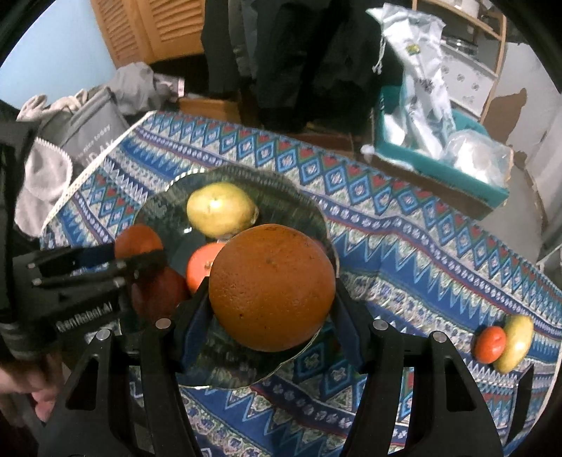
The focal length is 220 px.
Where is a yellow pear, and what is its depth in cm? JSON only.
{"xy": [220, 209], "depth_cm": 21.8}
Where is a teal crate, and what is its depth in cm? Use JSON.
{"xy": [439, 169], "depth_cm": 31.0}
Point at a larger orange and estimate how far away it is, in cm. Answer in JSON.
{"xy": [272, 288], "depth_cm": 8.1}
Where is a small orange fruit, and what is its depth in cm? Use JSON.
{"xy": [202, 267], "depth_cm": 18.6}
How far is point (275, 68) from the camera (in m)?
0.375
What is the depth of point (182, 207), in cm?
27.9
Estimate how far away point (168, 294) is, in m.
0.176
